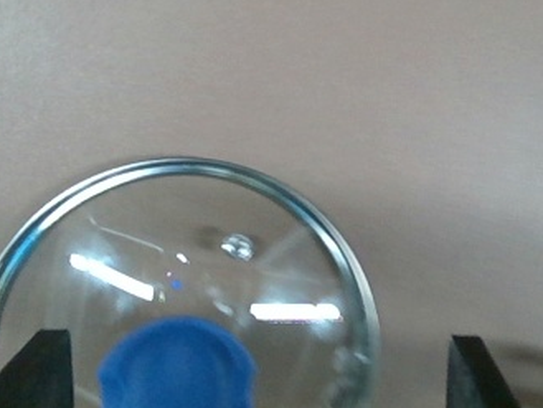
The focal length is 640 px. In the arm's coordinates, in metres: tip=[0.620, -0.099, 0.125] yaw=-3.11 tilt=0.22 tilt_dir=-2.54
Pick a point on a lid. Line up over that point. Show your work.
Lid: pixel (174, 337)
Spot straight below the gripper: (227, 279)
Gap right in the image ≈ -0.023 m
Gap up in the image ≈ -0.009 m
Image right, in the arm's axes = (cos(yaw), sin(yaw)) = (cos(-3.11), sin(-3.11)) = (-1.000, -0.032)
Image up, in the arm's axes = (-sin(yaw), cos(yaw)) = (0.032, -1.000)
Move = gap right × image right + gap up × image up = -0.023 × (-1.000, -0.032) + (-0.009) × (0.032, -1.000) = (0.023, 0.010) m
Target = tip + move = (0.620, -0.099) + (0.023, 0.010) = (0.643, -0.089) m
Length of the move = √(0.023² + 0.010²) = 0.025 m
Lined up before the move (within 0.02 m)? 0.025 ≥ 0.02, so no
